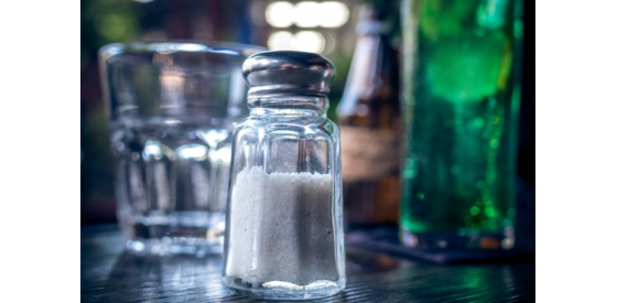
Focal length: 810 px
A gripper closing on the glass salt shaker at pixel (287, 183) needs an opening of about 0.046 metres.
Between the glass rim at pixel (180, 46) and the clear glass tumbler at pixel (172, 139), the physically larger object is the clear glass tumbler.
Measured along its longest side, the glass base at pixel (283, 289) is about 0.050 metres.
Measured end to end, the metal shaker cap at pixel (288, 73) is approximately 0.039 metres.
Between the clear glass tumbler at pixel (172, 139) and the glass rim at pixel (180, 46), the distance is 0.050 metres.
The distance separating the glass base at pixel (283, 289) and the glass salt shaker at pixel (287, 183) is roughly 0.044 metres.
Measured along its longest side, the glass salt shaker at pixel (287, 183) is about 0.106 metres.
